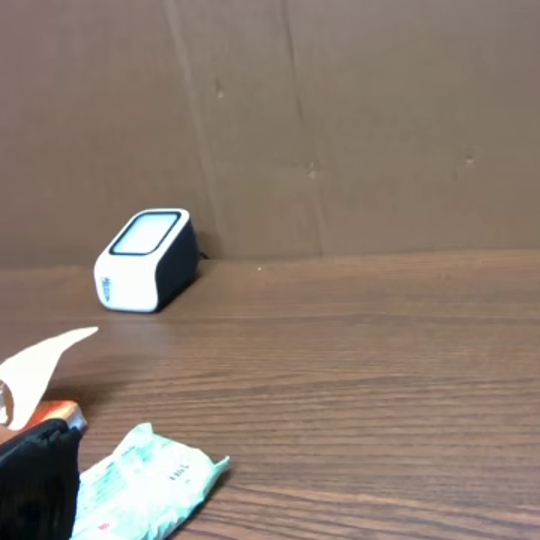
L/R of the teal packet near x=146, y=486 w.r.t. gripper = left
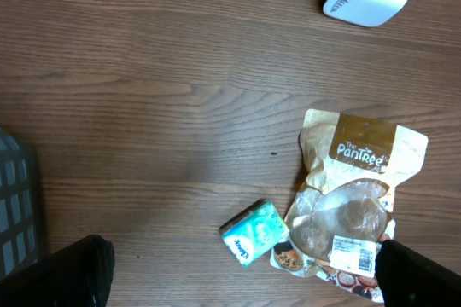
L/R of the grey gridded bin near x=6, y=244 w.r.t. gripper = left
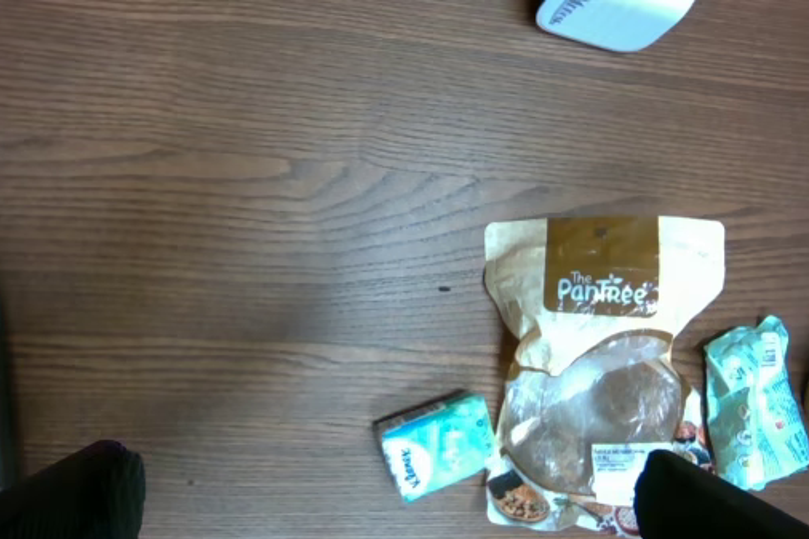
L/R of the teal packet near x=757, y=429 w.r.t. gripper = right
